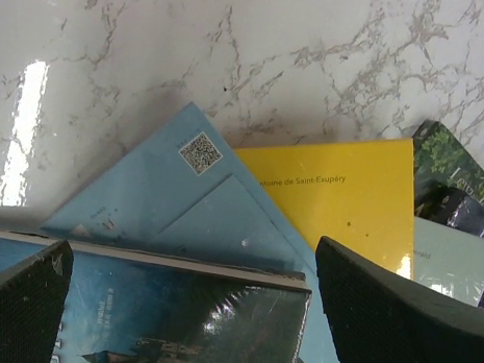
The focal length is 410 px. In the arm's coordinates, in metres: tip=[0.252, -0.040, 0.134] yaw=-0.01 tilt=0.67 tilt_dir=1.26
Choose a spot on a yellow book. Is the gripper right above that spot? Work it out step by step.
Yellow book: pixel (347, 192)
Where the gripper would land: (156, 185)
Gap right in the picture ≈ 0.117 m
Gap up in the picture ≈ -0.009 m
Picture right, in the arm's axes = (cos(yaw), sin(yaw)) = (cos(-0.01), sin(-0.01)) = (1.000, -0.010)
Picture up, in the arm's axes = (-sin(yaw), cos(yaw)) = (0.010, 1.000)
Move = gap right × picture right + gap up × picture up = 0.117 × (1.000, -0.010) + (-0.009) × (0.010, 1.000) = (0.117, -0.010) m
Goal = tip + move = (0.252, -0.040) + (0.117, -0.010) = (0.369, -0.050) m
Length of the move = √(0.117² + (-0.010)²) = 0.117 m
Lined up (within 0.02 m)? 0.117 ≥ 0.02, so no
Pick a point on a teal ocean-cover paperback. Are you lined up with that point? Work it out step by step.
Teal ocean-cover paperback: pixel (161, 357)
Where the gripper would land: (156, 185)
Gap right in the picture ≈ -0.004 m
Gap up in the picture ≈ -0.094 m
Picture right, in the arm's axes = (cos(yaw), sin(yaw)) = (cos(-0.01), sin(-0.01)) = (1.000, -0.010)
Picture up, in the arm's axes = (-sin(yaw), cos(yaw)) = (0.010, 1.000)
Move = gap right × picture right + gap up × picture up = -0.004 × (1.000, -0.010) + (-0.094) × (0.010, 1.000) = (-0.005, -0.094) m
Goal = tip + move = (0.252, -0.040) + (-0.005, -0.094) = (0.247, -0.134) m
Length of the move = √((-0.005)² + (-0.094)²) = 0.094 m
Lined up (within 0.02 m)? 0.094 ≥ 0.02, so no
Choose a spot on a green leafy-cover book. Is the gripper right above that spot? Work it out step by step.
Green leafy-cover book: pixel (443, 163)
Where the gripper would land: (156, 185)
Gap right in the picture ≈ 0.216 m
Gap up in the picture ≈ 0.000 m
Picture right, in the arm's axes = (cos(yaw), sin(yaw)) = (cos(-0.01), sin(-0.01)) = (1.000, -0.010)
Picture up, in the arm's axes = (-sin(yaw), cos(yaw)) = (0.010, 1.000)
Move = gap right × picture right + gap up × picture up = 0.216 × (1.000, -0.010) + 0.000 × (0.010, 1.000) = (0.216, -0.002) m
Goal = tip + move = (0.252, -0.040) + (0.216, -0.002) = (0.468, -0.042) m
Length of the move = √(0.216² + (-0.002)²) = 0.216 m
Lined up (within 0.02 m)? 0.216 ≥ 0.02, so no
